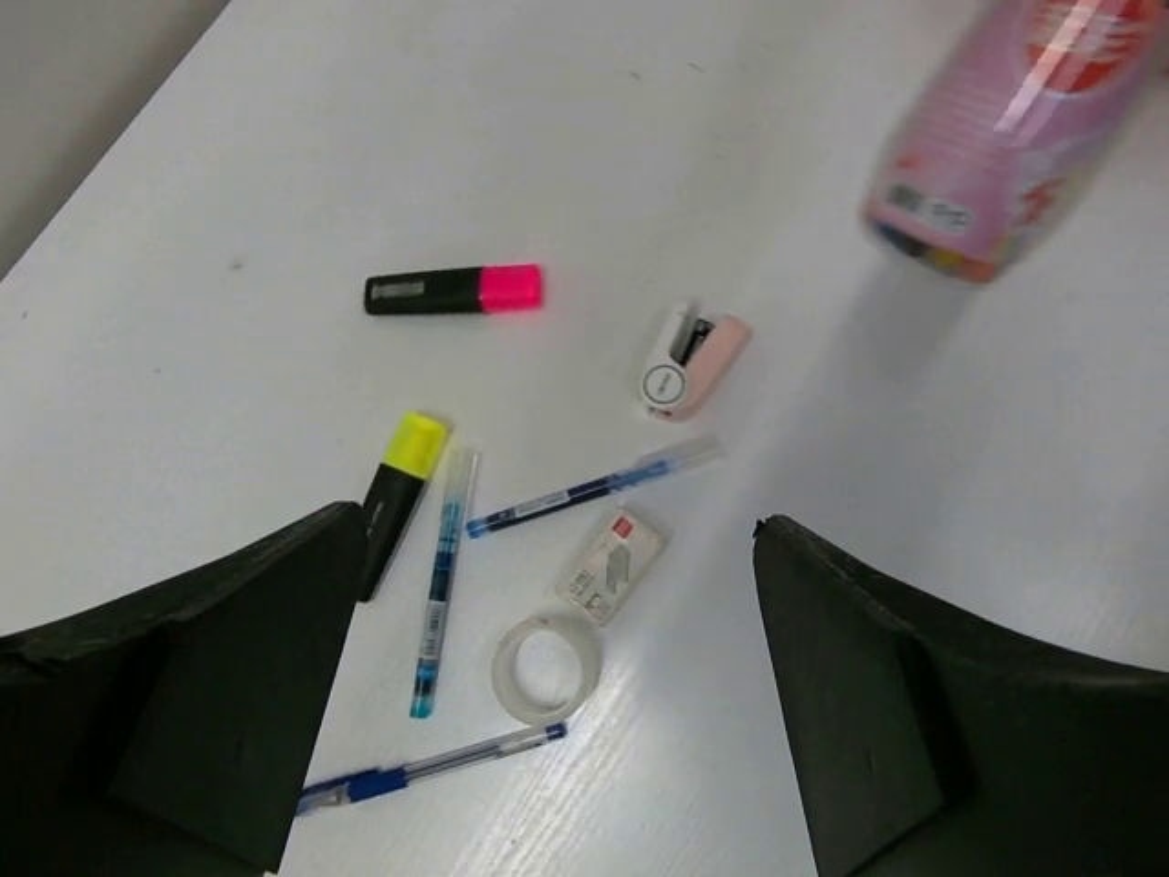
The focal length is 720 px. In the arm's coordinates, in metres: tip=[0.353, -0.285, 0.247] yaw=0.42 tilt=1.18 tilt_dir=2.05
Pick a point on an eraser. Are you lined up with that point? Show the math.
Eraser: at (614, 561)
Where the gripper would land if lowered straight down: (638, 606)
Offset right in the picture ≈ -0.011 m
Offset up in the picture ≈ 0.020 m
Picture right, in the arm's axes = (cos(yaw), sin(yaw)) = (cos(0.42), sin(0.42)) = (0.913, 0.408)
Picture up, in the arm's axes = (-sin(yaw), cos(yaw)) = (-0.408, 0.913)
Move = offset right · picture right + offset up · picture up = -0.011 · (0.913, 0.408) + 0.020 · (-0.408, 0.913) = (-0.018, 0.014) m
Target = tip + move = (0.353, -0.285) + (-0.018, 0.014) = (0.335, -0.271) m
Distance to move = √((-0.018)² + 0.014²) = 0.023 m
Lined up (within 0.02 m)? 0.023 ≥ 0.02, so no
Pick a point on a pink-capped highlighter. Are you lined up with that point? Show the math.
Pink-capped highlighter: at (453, 289)
Where the gripper would land if lowered straight down: (638, 606)
Offset right in the picture ≈ -0.101 m
Offset up in the picture ≈ 0.174 m
Picture right, in the arm's axes = (cos(yaw), sin(yaw)) = (cos(0.42), sin(0.42)) = (0.913, 0.408)
Picture up, in the arm's axes = (-sin(yaw), cos(yaw)) = (-0.408, 0.913)
Move = offset right · picture right + offset up · picture up = -0.101 · (0.913, 0.408) + 0.174 · (-0.408, 0.913) = (-0.163, 0.118) m
Target = tip + move = (0.353, -0.285) + (-0.163, 0.118) = (0.190, -0.167) m
Distance to move = √((-0.163)² + 0.118²) = 0.201 m
Lined up (within 0.02 m)? 0.201 ≥ 0.02, so no
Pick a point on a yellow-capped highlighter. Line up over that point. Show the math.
Yellow-capped highlighter: at (397, 479)
Where the gripper would land if lowered straight down: (638, 606)
Offset right in the picture ≈ -0.127 m
Offset up in the picture ≈ 0.066 m
Picture right, in the arm's axes = (cos(yaw), sin(yaw)) = (cos(0.42), sin(0.42)) = (0.913, 0.408)
Picture up, in the arm's axes = (-sin(yaw), cos(yaw)) = (-0.408, 0.913)
Move = offset right · picture right + offset up · picture up = -0.127 · (0.913, 0.408) + 0.066 · (-0.408, 0.913) = (-0.143, 0.008) m
Target = tip + move = (0.353, -0.285) + (-0.143, 0.008) = (0.210, -0.277) m
Distance to move = √((-0.143)² + 0.008²) = 0.143 m
Already lined up (within 0.02 m)? 0.143 ≥ 0.02, so no
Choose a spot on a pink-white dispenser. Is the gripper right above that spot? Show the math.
Pink-white dispenser: at (695, 362)
Where the gripper would land if lowered straight down: (638, 606)
Offset right in the picture ≈ 0.033 m
Offset up in the picture ≈ 0.120 m
Picture right, in the arm's axes = (cos(yaw), sin(yaw)) = (cos(0.42), sin(0.42)) = (0.913, 0.408)
Picture up, in the arm's axes = (-sin(yaw), cos(yaw)) = (-0.408, 0.913)
Move = offset right · picture right + offset up · picture up = 0.033 · (0.913, 0.408) + 0.120 · (-0.408, 0.913) = (-0.019, 0.123) m
Target = tip + move = (0.353, -0.285) + (-0.019, 0.123) = (0.334, -0.162) m
Distance to move = √((-0.019)² + 0.123²) = 0.124 m
Lined up (within 0.02 m)? 0.124 ≥ 0.02, so no
